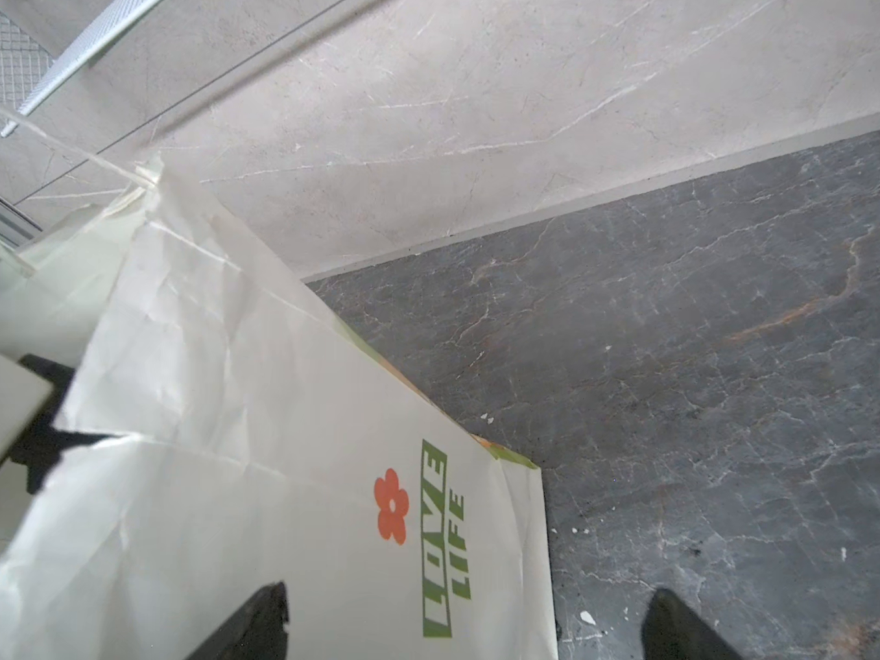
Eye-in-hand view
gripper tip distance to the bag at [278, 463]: 5.8 centimetres
